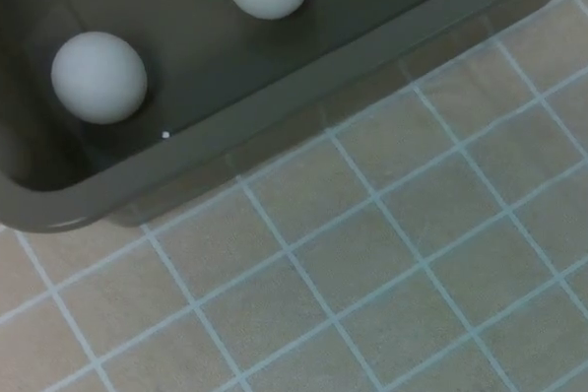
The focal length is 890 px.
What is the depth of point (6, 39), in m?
0.425
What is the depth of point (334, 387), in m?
0.385
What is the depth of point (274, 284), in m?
0.398
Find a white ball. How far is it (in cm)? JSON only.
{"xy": [99, 70], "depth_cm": 38.9}
